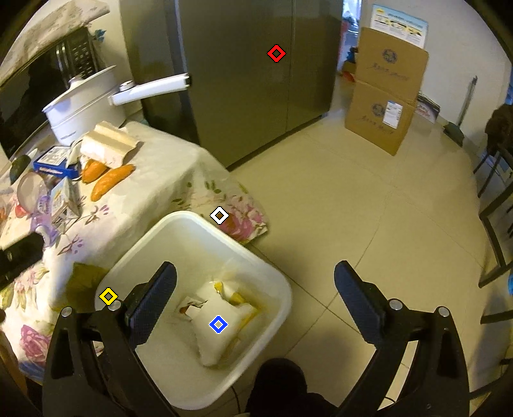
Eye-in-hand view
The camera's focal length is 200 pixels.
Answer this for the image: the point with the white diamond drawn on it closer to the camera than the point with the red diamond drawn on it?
yes
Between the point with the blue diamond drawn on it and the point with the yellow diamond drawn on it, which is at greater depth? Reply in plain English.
Out of the point with the blue diamond drawn on it and the point with the yellow diamond drawn on it, the one further from the camera is the point with the blue diamond drawn on it.
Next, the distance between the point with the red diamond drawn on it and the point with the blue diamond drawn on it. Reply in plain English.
A string stretched from the point with the red diamond drawn on it to the point with the blue diamond drawn on it would measure 774 millimetres.
